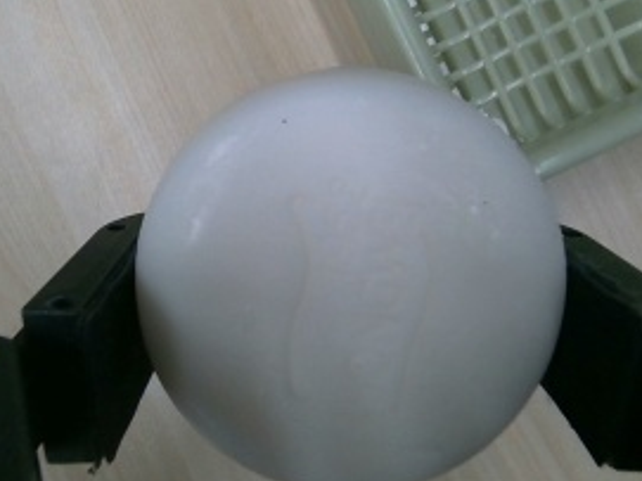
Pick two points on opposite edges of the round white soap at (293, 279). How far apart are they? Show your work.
Actual span ≈ 6.1 cm
Edges: (138, 279), (565, 279)
Apparent span = 565 - 138 = 427 px
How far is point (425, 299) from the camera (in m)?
0.067
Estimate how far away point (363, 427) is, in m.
0.069
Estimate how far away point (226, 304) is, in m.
0.069
